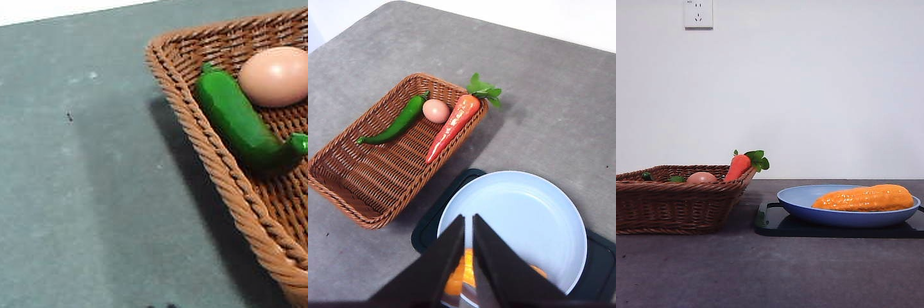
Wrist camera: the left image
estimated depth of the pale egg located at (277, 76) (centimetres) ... 41.0
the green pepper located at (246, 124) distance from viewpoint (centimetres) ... 36.1
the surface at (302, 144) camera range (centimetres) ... 30.3
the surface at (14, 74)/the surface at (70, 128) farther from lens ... surface at (14, 74)
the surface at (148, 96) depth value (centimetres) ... 50.9
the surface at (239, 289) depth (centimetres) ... 29.2
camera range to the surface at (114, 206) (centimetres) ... 36.9
